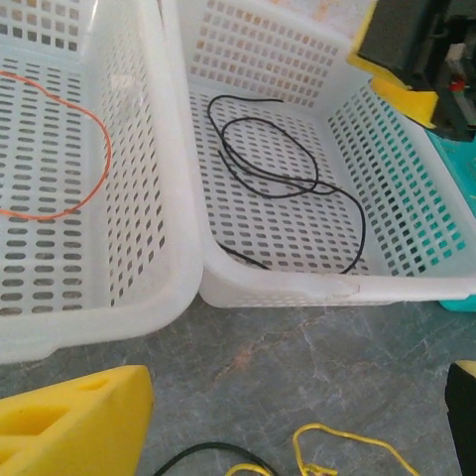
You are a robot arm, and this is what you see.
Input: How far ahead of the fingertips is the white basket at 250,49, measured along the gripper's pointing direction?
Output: ~0.416 m.
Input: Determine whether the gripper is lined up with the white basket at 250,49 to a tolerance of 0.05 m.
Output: No.
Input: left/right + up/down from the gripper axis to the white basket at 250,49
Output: Left by 0.055 m and up by 0.074 m.
